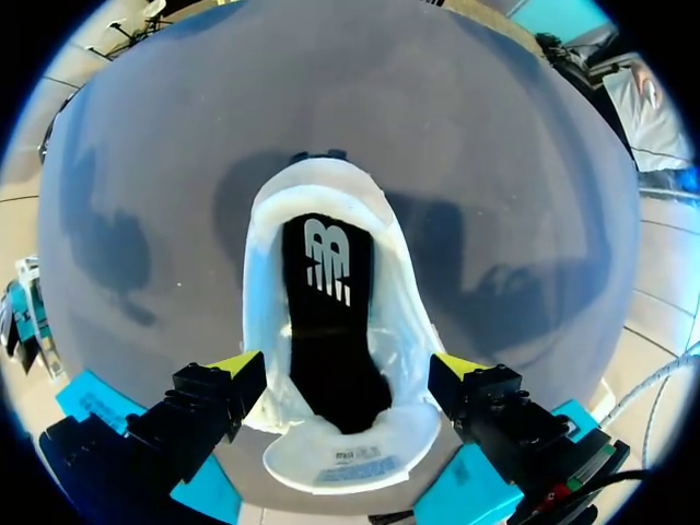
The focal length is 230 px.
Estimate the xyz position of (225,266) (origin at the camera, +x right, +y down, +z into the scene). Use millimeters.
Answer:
(-110, -2, 189)

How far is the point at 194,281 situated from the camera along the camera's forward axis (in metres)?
0.190

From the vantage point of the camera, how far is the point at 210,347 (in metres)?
0.203

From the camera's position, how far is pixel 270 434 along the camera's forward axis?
23.0 cm

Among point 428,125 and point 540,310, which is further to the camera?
point 540,310

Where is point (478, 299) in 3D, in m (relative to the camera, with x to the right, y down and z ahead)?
(0.132, 0.031, 0.207)

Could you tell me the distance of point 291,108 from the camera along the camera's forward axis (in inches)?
6.51

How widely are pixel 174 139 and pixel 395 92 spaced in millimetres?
225

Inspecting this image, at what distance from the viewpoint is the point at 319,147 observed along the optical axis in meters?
0.174

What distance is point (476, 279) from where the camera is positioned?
20.3cm

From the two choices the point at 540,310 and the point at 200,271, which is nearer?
the point at 200,271

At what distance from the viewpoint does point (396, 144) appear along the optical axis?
17.6cm

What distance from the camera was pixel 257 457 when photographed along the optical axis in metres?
0.242

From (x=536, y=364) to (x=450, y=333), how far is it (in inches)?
7.63

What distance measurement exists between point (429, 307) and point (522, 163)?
0.193 meters

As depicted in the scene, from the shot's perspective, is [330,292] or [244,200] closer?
[330,292]

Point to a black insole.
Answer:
(329, 329)

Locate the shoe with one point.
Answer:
(323, 181)

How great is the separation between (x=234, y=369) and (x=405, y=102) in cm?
23.5
